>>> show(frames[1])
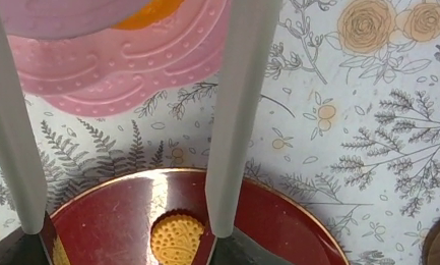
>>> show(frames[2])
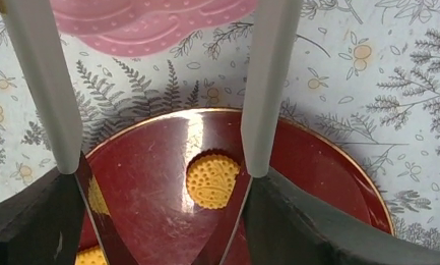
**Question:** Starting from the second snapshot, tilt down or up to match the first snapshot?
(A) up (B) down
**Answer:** A

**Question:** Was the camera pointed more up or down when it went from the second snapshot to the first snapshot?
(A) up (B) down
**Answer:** A

